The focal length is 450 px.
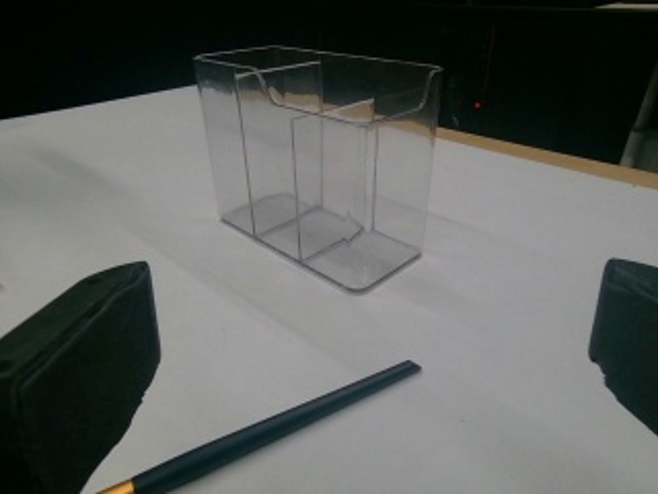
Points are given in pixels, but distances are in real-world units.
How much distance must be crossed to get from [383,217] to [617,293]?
140 mm

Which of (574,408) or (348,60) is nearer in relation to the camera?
(574,408)

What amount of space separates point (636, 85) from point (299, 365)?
5.450 feet

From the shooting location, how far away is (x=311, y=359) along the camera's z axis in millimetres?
188

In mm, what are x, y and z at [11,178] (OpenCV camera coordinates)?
(-266, -58, 375)

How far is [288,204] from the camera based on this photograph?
235mm

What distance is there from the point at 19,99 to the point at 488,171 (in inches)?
43.76

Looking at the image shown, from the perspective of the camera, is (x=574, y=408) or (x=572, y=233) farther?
(x=572, y=233)

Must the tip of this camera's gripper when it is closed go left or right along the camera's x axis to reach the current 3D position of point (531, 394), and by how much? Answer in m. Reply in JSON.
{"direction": "right", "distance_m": 0.067}

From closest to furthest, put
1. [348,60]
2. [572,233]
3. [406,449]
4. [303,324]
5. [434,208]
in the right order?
1. [406,449]
2. [303,324]
3. [348,60]
4. [572,233]
5. [434,208]

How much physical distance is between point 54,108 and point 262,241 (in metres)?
1.089

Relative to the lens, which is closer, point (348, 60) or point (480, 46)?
point (348, 60)

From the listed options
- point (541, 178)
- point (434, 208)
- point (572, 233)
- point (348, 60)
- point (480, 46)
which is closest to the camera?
point (348, 60)

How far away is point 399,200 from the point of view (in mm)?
219

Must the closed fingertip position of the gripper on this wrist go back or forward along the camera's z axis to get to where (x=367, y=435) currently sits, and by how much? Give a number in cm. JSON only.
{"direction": "forward", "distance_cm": 4.3}

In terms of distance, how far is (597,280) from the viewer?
234 millimetres

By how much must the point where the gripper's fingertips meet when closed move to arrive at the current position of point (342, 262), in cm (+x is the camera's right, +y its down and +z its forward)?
(-0.3, 0.1, 11.0)

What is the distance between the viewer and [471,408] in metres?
0.164

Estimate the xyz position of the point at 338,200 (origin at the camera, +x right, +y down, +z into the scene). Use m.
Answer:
(0.004, -0.021, 0.206)

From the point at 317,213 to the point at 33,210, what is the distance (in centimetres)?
22.9

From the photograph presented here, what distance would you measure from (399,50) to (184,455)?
1.633m

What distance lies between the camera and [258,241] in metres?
0.273

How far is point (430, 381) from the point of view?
0.577ft

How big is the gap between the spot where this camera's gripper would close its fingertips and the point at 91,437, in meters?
0.069

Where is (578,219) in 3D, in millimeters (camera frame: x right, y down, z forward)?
(167, -18, 294)

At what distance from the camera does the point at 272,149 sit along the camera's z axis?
0.742ft

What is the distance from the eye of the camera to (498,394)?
17.0 cm
